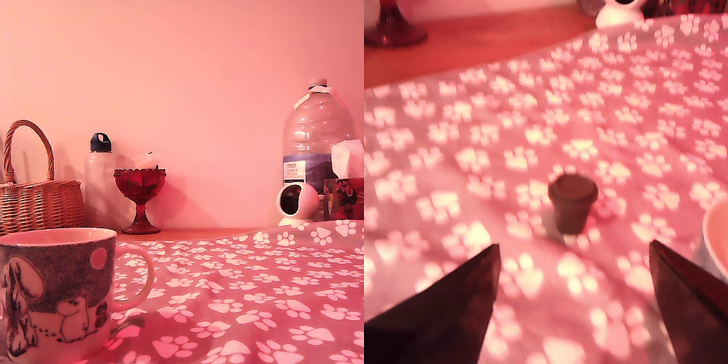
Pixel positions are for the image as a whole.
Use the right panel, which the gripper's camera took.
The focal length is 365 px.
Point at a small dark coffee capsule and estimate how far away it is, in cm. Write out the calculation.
Pixel: (572, 204)
Edge pixels: (573, 173), (573, 234)
Apparent size = 234 - 173 = 61 px
Real size ≈ 4.5 cm
Distance from the camera = focal length · real size / apparent size = 365 · 4.5 / 61 = 26.9 cm
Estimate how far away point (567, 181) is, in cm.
26.2
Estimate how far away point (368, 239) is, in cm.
26.6
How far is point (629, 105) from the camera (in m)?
0.446
